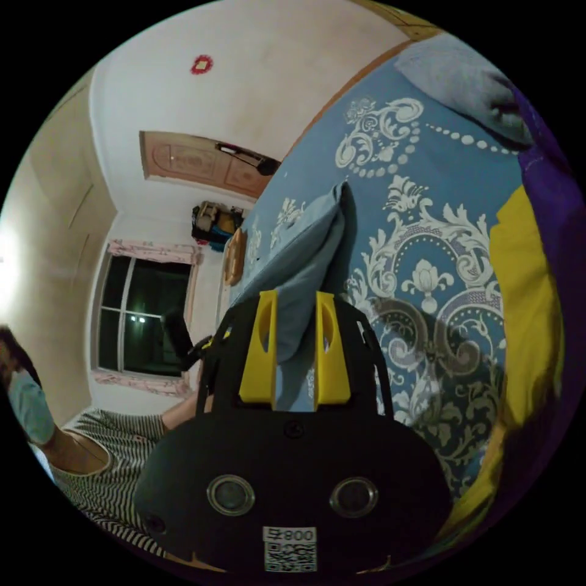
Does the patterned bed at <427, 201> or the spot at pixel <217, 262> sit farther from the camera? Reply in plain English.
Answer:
Of the patterned bed at <427, 201> and the spot at pixel <217, 262>, the more remote from the camera is the spot at pixel <217, 262>.
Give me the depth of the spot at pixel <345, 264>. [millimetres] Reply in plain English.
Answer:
The camera sees the spot at pixel <345, 264> at a depth of 305 mm.
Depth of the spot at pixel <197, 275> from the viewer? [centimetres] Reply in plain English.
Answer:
Along the camera's viewing axis, the spot at pixel <197, 275> is 334.6 cm out.
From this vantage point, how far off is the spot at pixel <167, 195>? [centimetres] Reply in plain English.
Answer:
The spot at pixel <167, 195> is at a depth of 244.6 cm.
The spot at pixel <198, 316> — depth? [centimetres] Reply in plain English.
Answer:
From where the picture was taken, the spot at pixel <198, 316> is about 328.3 cm away.
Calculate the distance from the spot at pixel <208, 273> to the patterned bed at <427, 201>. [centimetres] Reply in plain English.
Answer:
The distance from the spot at pixel <208, 273> to the patterned bed at <427, 201> is 391.7 cm.
